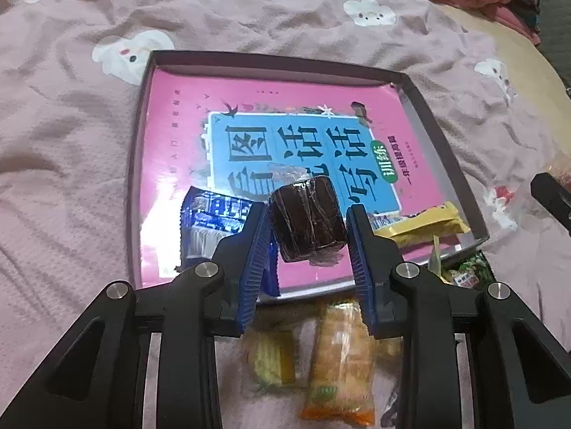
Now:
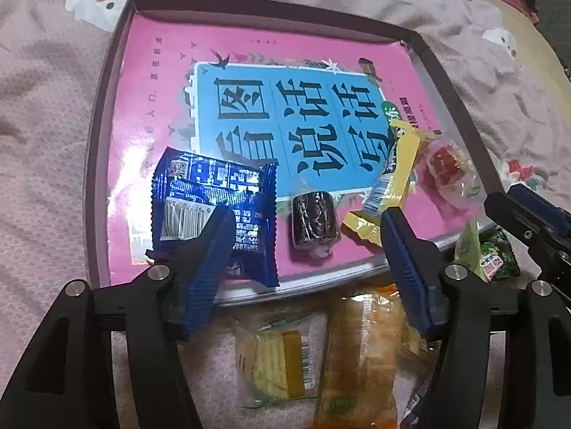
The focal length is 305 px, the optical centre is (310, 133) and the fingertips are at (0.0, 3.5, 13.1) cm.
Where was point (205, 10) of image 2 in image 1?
[216, 65]
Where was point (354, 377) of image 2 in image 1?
[336, 370]
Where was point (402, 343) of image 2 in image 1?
[377, 344]
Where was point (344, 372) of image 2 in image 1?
[328, 365]
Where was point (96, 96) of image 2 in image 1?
[128, 141]
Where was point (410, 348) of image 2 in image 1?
[387, 349]
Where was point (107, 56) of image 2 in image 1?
[135, 108]
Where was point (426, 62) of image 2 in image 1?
[414, 102]
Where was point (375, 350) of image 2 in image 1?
[354, 349]
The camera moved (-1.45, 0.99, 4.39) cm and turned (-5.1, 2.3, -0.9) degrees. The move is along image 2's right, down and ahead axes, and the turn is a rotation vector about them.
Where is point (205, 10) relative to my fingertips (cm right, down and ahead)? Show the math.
Same point in image 1: (216, 65)
Lens distortion: too large to triangulate
Depth by eye ≈ 23.6 cm
Right of the camera ≈ -9.1 cm
Down from the camera ≈ -10.5 cm
Offset = (right, down, depth) - fingertips = (-9.1, -10.5, 23.6) - (0.0, 3.5, 13.1) = (-9.1, -14.0, 10.5) cm
Would the fingertips close on that exact spot? no
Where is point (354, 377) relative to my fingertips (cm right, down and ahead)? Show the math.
Same point in image 1: (336, 370)
Lens distortion: large, but it has little effect on this depth
Without the rotation = (336, 370) rotated by (5.1, -2.3, 0.9) degrees = (319, 329)
Shift in y = 329 - 377 = -48 px
Pixels from centre = 329 - 133 = 196 px
Depth = (focal length · move down - pixels from centre · move ahead) / shift = (305 · 0.99 - 196 · 4.39) / (-48) = (301.95 - 860.44) / (-48) = -558.49 / (-48) = 11.6 cm
Right of the camera ≈ 2.2 cm
Down from the camera ≈ 12.3 cm
Offset = (right, down, depth) - fingertips = (2.2, 12.3, 11.6) - (0.0, 3.5, 13.1) = (2.2, 8.8, -1.5) cm
Would the fingertips close on that exact spot? no
